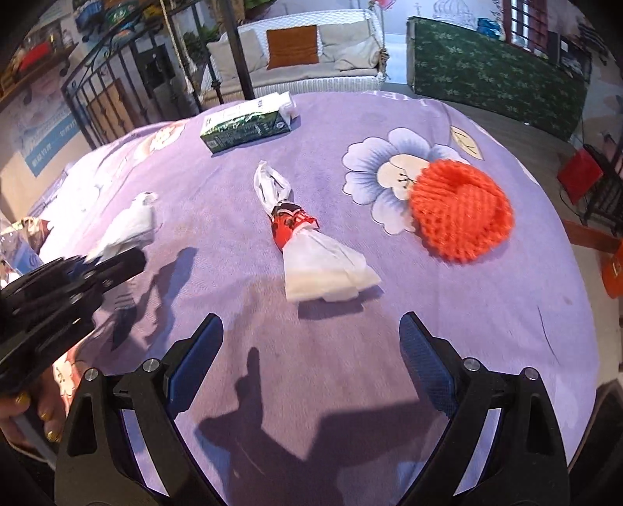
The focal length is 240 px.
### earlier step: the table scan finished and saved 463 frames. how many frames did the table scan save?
the table scan saved 463 frames.

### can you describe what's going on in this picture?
a black gripper is reaching over a table covered in a purple flowery cloth, with a white plastic bundle, a green and white box and an orange knitted item on it. another dark gripper is off to the left, near a hand with painted nails. a white sofa with cushions and a dark green patterned panel are in the background.

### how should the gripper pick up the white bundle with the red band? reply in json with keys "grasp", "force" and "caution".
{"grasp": "close the jaws around the narrow red band in the middle", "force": "gentle", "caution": "the thin plastic looks easy to crumple or tear, so lift it slowly"}

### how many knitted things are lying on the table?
there's just one knitted thing on the table.

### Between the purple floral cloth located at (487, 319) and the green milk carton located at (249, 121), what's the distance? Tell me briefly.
About 12.6 in apart.

